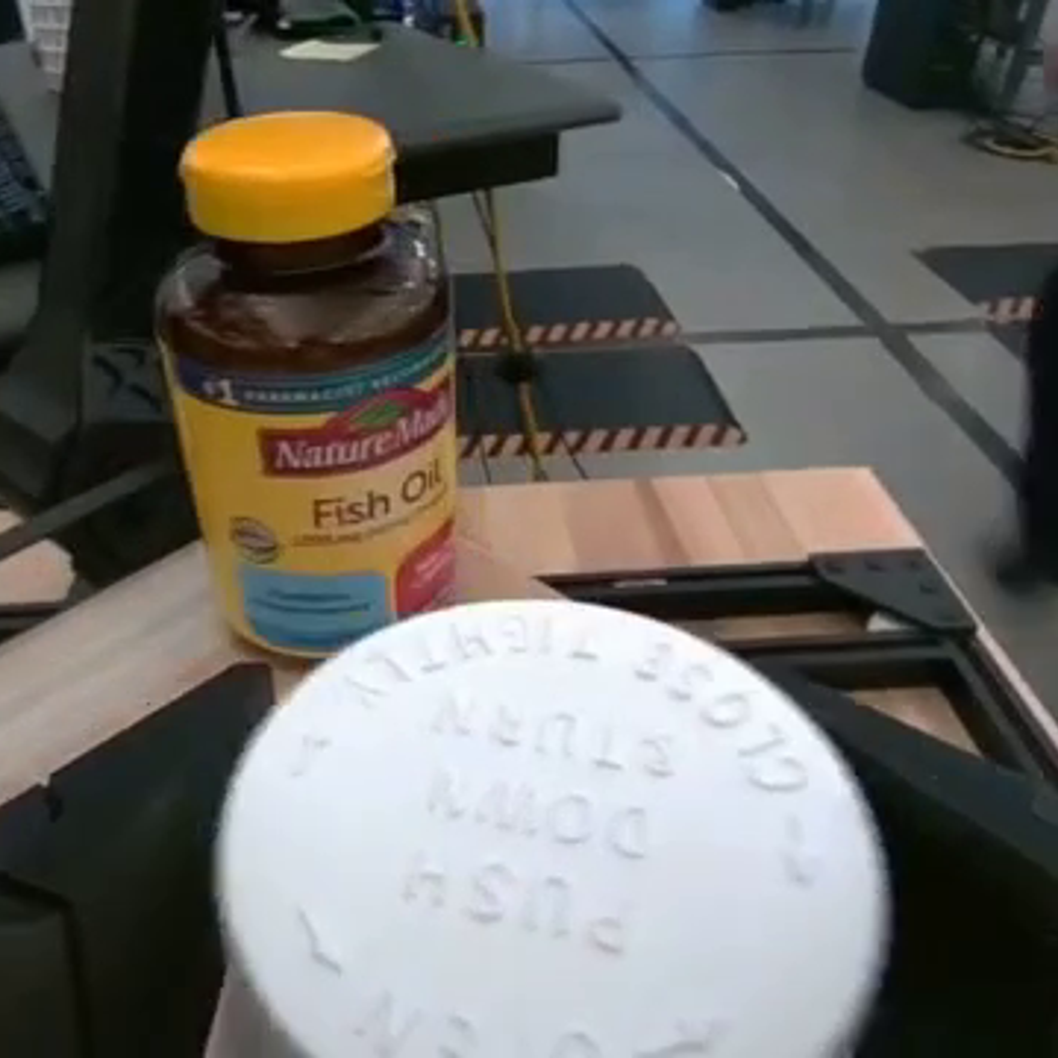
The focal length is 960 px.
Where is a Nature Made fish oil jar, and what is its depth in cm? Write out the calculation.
Position in the image: (312, 383)
Edge pixels: (167, 390), (455, 381)
Span in pixels = sqrt((455 - 167)^2 + (390 - 381)^2) = 288 px
Actual span: about 6.9 cm
Depth = focal length * actual span / span in pixels = 960 * 6.9 / 288 = 23.0 cm
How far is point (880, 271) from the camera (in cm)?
277.1
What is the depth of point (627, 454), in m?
2.07
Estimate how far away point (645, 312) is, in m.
2.62
